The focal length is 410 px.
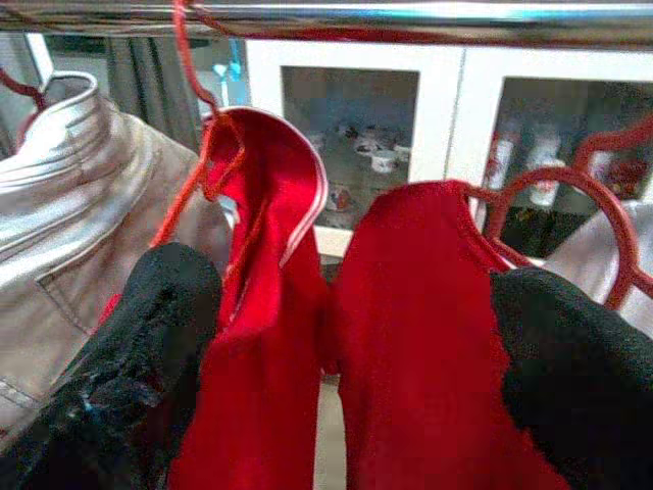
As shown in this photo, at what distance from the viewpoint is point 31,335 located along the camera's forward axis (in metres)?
0.26

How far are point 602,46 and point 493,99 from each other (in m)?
0.54

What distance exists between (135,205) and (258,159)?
0.11 metres

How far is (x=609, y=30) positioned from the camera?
15.4cm

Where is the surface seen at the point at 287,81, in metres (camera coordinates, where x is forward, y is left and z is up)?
(0.748, 0.077, 0.292)

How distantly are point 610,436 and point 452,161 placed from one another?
0.69 m

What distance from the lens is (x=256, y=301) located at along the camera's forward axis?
10.32 inches

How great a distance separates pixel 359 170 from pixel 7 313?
0.72 meters

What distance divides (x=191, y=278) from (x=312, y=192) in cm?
25.1

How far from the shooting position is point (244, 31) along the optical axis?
20.7 cm

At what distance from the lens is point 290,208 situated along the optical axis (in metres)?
0.32

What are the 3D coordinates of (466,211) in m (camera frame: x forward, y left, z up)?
(0.255, -0.085, 0.018)

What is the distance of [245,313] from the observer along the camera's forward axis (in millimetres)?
256

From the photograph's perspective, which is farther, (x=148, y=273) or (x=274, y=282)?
(x=274, y=282)

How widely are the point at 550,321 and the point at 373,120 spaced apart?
0.80 metres

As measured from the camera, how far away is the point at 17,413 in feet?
0.84

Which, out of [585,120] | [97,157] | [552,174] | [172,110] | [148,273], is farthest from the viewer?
[172,110]

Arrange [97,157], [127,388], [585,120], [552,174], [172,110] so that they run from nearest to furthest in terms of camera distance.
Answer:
[127,388]
[552,174]
[97,157]
[585,120]
[172,110]

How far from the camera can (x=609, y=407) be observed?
6.7cm

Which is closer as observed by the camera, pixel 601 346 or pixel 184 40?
pixel 601 346

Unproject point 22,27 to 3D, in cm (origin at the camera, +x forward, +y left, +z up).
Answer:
(27.0, 20.3, 14.2)

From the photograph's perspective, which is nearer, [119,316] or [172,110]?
[119,316]

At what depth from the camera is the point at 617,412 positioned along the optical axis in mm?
66
